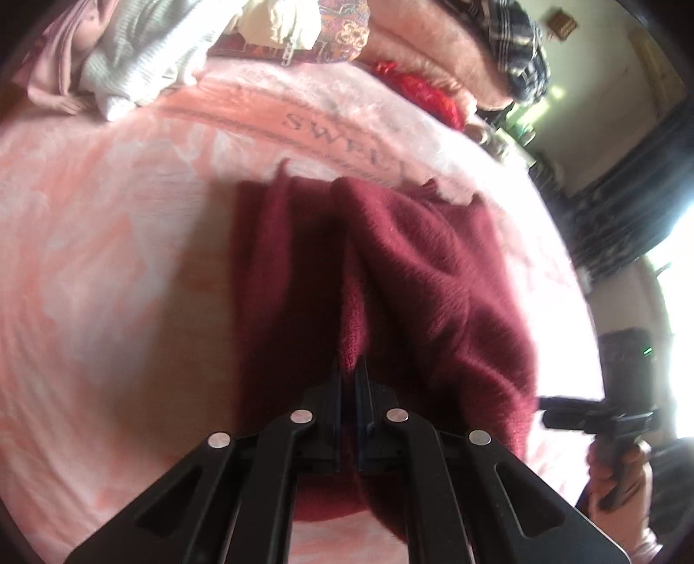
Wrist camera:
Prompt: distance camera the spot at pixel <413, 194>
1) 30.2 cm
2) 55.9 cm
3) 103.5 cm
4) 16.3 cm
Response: 1

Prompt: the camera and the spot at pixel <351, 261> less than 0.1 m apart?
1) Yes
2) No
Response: 2

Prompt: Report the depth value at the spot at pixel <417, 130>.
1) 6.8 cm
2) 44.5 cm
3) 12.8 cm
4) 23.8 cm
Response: 2

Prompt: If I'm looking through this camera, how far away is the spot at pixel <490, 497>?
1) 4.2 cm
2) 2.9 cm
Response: 1

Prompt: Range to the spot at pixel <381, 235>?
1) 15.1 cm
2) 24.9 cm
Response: 1

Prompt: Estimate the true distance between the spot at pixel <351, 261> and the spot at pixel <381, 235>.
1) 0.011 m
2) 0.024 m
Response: 2

